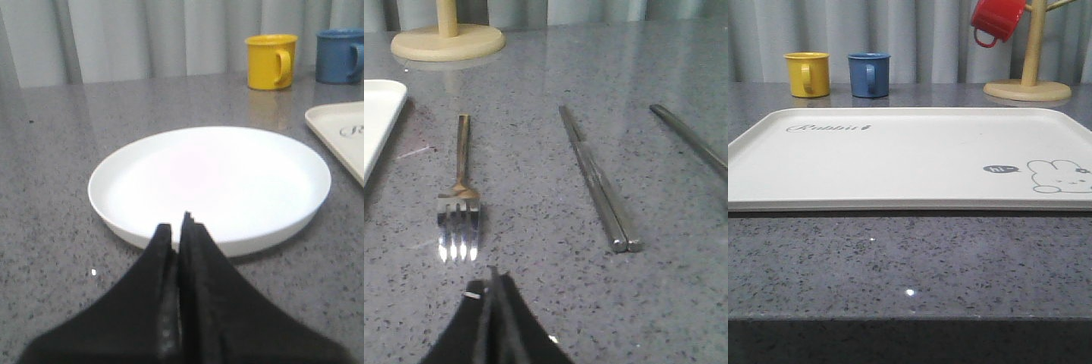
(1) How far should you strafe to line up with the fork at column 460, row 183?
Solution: 1.9 cm to the left.
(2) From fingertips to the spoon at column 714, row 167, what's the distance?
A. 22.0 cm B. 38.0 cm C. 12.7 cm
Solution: A. 22.0 cm
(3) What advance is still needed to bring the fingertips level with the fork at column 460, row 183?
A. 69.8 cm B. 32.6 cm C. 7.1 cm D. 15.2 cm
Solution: D. 15.2 cm
